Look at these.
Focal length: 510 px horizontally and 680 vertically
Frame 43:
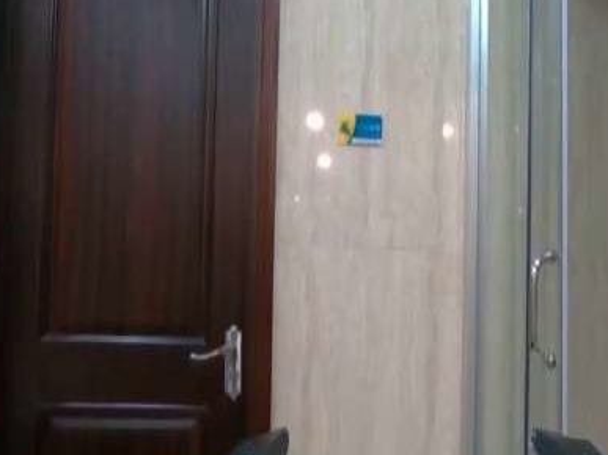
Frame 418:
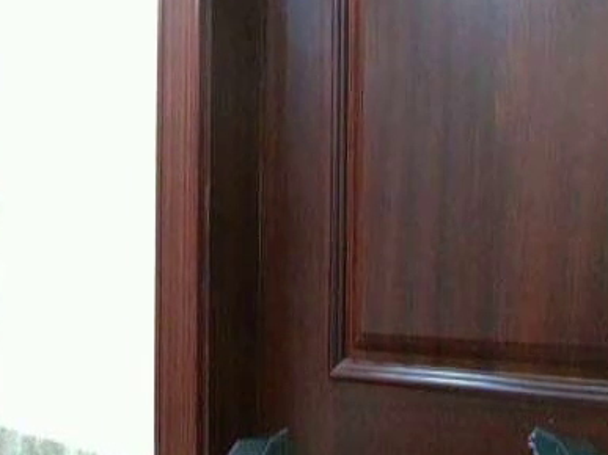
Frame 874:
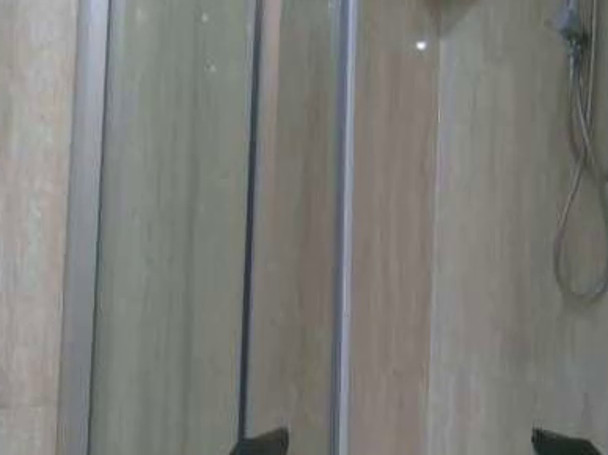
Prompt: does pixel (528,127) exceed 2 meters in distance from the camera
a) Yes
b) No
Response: b

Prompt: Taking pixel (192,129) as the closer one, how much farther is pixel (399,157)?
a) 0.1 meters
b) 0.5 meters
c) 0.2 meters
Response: b

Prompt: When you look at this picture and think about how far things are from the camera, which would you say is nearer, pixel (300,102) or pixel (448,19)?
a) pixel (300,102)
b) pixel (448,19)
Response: a

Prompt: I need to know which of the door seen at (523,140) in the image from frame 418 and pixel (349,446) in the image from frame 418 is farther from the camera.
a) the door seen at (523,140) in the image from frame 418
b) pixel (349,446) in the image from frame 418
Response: b

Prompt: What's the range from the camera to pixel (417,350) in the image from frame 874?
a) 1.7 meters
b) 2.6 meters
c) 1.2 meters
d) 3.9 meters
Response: c

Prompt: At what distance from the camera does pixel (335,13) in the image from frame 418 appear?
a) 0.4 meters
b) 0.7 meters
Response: b

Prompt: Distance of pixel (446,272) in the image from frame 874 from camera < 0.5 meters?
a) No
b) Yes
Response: a

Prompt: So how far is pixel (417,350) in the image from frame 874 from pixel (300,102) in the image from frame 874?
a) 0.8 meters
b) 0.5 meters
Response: b

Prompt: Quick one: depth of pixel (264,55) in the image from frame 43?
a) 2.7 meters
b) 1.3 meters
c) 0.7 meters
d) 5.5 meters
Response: b

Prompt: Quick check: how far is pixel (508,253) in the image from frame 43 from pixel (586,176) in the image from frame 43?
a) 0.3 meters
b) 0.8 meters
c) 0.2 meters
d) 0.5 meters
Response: a

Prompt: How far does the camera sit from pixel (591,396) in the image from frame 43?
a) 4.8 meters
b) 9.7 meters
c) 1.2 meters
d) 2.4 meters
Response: c

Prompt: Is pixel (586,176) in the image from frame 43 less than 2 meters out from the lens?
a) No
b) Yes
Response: b

